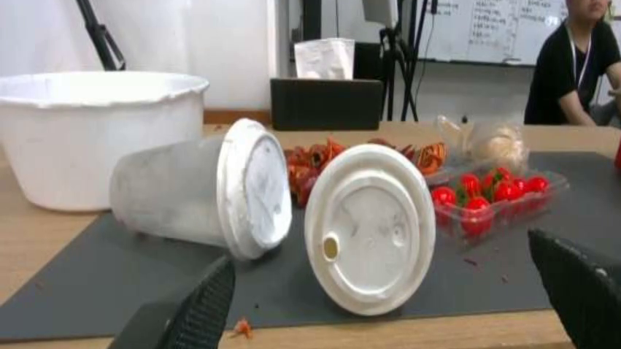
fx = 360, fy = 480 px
Question: How long is the frosted lidded cup at (x=183, y=191) at its longest point?
Answer: 6.2 inches

Question: closest to cam between the frosted lidded cup at (x=183, y=191) and the blue-white paper cup at (x=370, y=230)?
Answer: The blue-white paper cup

